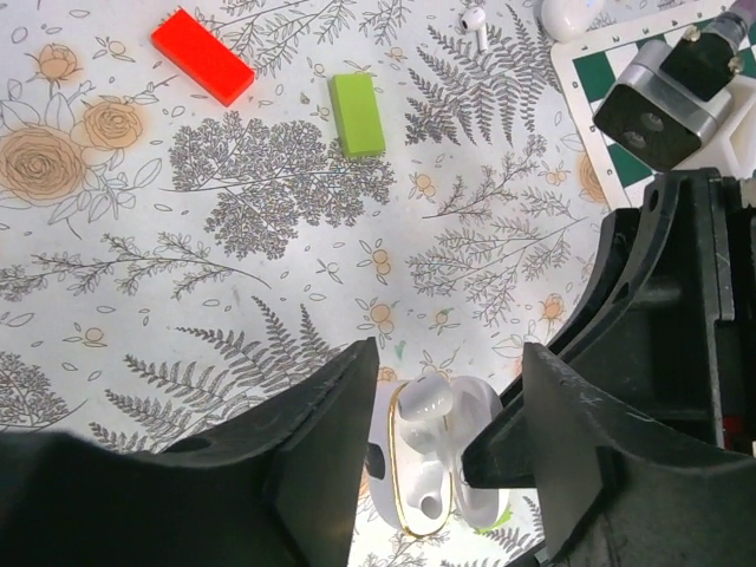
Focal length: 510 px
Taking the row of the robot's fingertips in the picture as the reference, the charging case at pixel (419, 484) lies below it.
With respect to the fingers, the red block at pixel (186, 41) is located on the left.
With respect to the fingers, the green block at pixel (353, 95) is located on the left.
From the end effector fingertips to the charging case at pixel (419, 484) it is 5.5 centimetres.
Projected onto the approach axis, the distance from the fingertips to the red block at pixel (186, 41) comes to 20.7 centimetres.
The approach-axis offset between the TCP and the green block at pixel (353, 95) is 21.8 centimetres.
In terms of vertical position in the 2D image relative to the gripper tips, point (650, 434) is further down.
